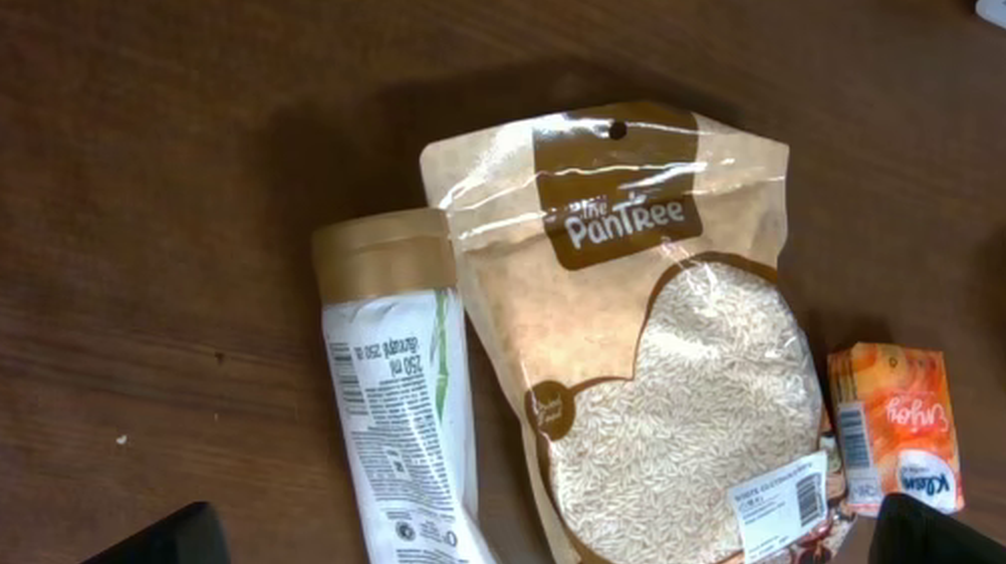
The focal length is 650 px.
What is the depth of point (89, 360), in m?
0.226
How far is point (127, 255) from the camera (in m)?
0.230
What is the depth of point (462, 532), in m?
0.218
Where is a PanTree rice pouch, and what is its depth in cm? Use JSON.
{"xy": [613, 203], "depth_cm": 27.3}
